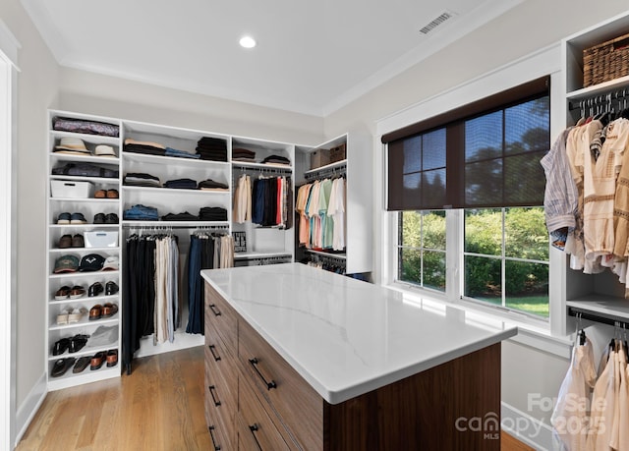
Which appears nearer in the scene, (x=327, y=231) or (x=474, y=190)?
(x=474, y=190)

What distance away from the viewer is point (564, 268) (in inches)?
60.7

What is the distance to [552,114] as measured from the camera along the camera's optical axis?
1713mm

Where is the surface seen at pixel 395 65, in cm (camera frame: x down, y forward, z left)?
(-145, 279, -73)

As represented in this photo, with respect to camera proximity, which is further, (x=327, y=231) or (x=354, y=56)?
(x=327, y=231)

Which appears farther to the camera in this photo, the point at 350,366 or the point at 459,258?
the point at 459,258

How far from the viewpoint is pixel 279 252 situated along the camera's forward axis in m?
3.73

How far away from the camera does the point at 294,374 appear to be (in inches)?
30.4

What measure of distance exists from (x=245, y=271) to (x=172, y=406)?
122cm

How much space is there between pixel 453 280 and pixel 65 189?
316 cm

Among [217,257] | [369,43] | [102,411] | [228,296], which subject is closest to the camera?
[228,296]

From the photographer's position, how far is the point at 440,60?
2441mm

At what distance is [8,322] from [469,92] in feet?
10.8

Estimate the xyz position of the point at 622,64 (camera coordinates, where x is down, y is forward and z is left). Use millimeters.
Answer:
(-692, 1327, -1323)

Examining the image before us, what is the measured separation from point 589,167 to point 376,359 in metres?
1.30

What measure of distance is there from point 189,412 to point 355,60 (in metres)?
3.09

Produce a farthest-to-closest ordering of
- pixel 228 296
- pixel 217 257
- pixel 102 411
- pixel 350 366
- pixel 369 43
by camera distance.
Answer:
pixel 217 257 > pixel 369 43 > pixel 102 411 > pixel 228 296 > pixel 350 366

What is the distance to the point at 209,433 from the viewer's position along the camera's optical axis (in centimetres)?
189

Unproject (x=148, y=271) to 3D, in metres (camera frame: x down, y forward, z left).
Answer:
(0.42, 2.78, 1.49)

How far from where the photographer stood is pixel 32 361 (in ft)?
7.04

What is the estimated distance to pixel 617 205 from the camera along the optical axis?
1.23m

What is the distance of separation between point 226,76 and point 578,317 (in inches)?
129

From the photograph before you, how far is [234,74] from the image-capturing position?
3010mm
